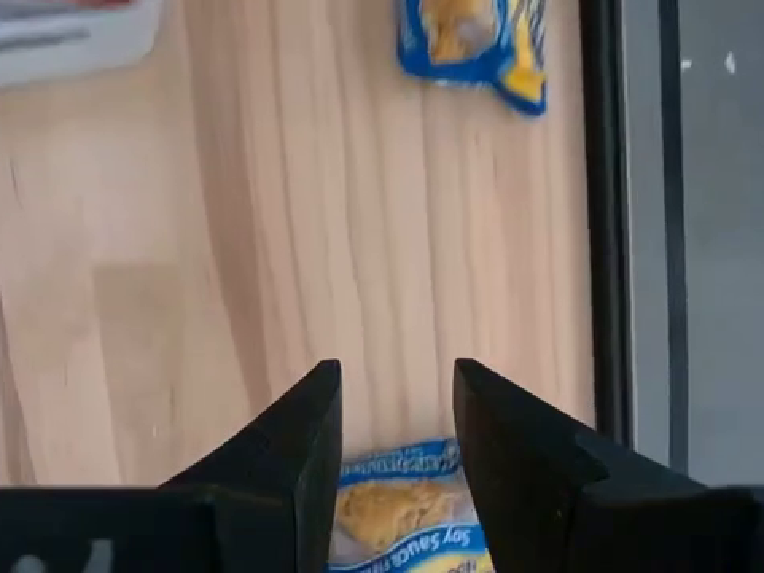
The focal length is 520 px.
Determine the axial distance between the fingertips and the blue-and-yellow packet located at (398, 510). 14 centimetres
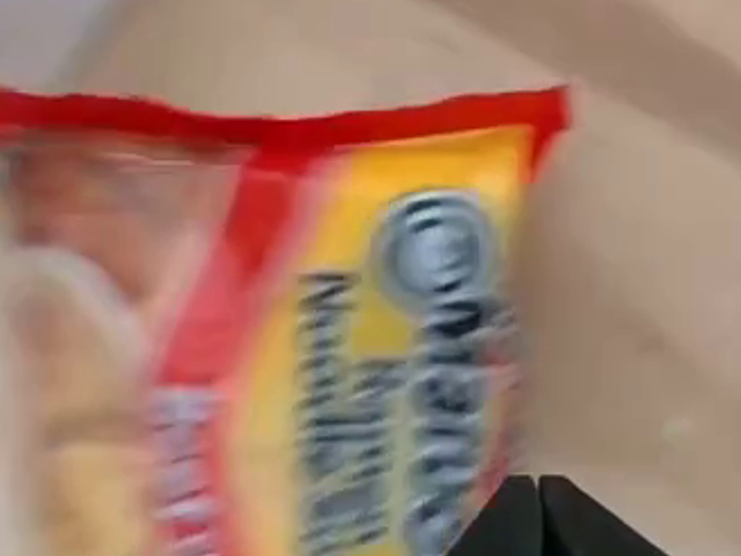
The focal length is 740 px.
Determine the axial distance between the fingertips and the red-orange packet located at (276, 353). 6 centimetres
